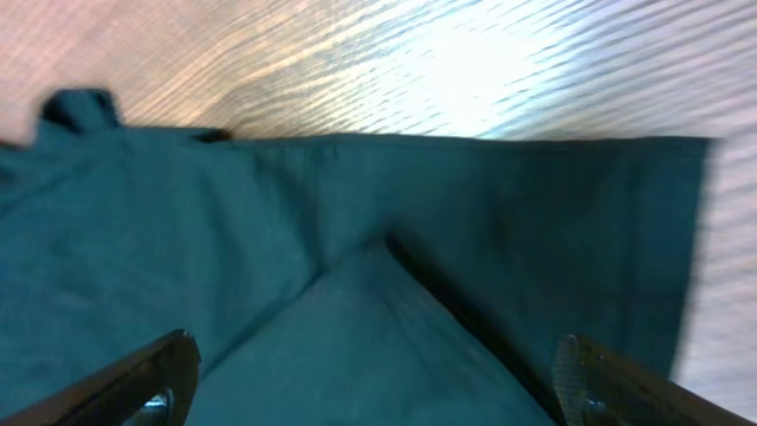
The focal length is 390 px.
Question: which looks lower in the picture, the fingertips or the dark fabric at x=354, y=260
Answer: The fingertips are lower in the picture.

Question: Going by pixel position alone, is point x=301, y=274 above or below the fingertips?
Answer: In the photo, point x=301, y=274 is above the fingertips.

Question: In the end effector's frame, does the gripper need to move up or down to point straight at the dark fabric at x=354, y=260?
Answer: Move down.

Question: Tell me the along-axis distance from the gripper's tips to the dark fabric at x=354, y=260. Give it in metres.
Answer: 0.107 m ahead.

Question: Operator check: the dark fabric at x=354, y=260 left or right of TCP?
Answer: For the dark fabric at x=354, y=260, it's left.

